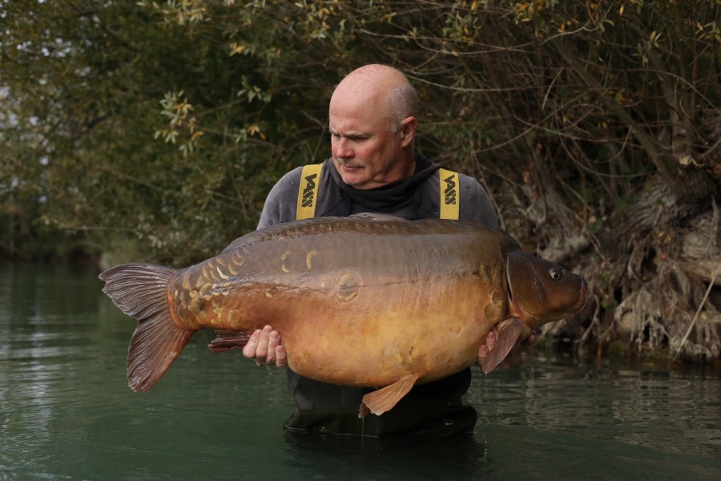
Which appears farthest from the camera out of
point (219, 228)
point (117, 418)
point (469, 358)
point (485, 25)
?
point (219, 228)

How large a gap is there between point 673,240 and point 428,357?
5.48m

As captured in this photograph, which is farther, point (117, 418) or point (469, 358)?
point (117, 418)

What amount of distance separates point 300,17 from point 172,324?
5.37 m

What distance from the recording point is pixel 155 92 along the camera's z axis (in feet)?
41.6

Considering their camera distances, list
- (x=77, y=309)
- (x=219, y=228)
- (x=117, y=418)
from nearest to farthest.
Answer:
(x=117, y=418) → (x=219, y=228) → (x=77, y=309)

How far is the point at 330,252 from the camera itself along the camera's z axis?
371cm

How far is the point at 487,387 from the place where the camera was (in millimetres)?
7043

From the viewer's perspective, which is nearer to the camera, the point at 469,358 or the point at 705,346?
the point at 469,358

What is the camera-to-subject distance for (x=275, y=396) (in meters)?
6.39

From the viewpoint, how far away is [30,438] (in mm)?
4852

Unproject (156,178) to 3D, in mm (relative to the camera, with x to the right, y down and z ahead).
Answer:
(-2762, -841, 12969)

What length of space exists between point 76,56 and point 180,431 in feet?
28.7

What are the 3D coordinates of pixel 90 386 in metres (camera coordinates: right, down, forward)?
(-1.90, 1.03, 6.76)

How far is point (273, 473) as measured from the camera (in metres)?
4.14

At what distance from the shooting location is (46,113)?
1338 centimetres

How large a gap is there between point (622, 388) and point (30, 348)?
5.50 meters

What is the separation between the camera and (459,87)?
837 cm

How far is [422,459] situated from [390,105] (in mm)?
1565

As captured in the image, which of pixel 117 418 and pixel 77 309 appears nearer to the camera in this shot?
pixel 117 418

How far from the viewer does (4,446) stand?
15.3ft

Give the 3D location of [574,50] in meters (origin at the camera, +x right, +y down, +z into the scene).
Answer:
(1.76, -1.55, 7.84)

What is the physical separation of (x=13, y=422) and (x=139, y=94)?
8.03m
